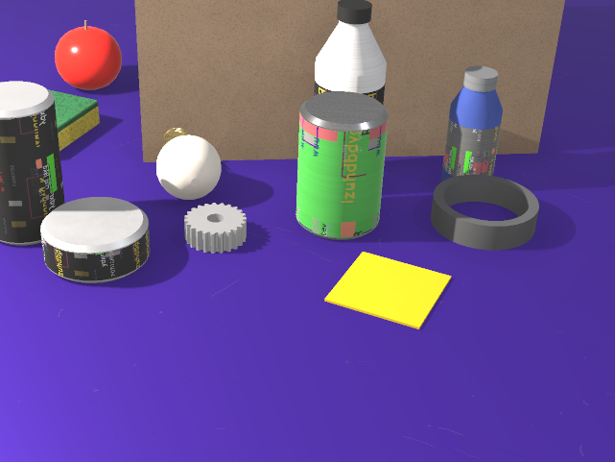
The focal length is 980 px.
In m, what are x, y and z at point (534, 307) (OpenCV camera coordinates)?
(0.180, 0.061, 0.773)

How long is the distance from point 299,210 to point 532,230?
204mm

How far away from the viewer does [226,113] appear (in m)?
0.94

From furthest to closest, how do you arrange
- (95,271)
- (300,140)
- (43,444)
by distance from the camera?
(300,140) > (95,271) > (43,444)

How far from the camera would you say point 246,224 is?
838mm

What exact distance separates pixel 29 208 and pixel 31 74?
1.236 feet

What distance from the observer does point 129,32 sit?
49.58 inches

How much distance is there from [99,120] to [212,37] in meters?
0.19

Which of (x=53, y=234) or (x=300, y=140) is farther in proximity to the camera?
(x=300, y=140)

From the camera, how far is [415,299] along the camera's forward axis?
77.3cm

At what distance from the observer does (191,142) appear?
869 mm

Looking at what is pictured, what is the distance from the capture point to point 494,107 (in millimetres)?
891

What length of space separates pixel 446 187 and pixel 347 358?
9.47 inches

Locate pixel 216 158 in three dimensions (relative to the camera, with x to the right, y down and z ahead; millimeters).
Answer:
(-81, -64, 878)

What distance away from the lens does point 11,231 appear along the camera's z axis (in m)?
0.81

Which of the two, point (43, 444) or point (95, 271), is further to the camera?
point (95, 271)

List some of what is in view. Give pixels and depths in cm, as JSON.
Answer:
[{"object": "tile", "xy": [389, 289], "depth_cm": 78.3}, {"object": "can", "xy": [341, 164], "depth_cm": 80.6}, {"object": "bulb", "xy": [187, 165], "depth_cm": 86.0}]

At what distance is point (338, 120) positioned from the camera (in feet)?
2.61
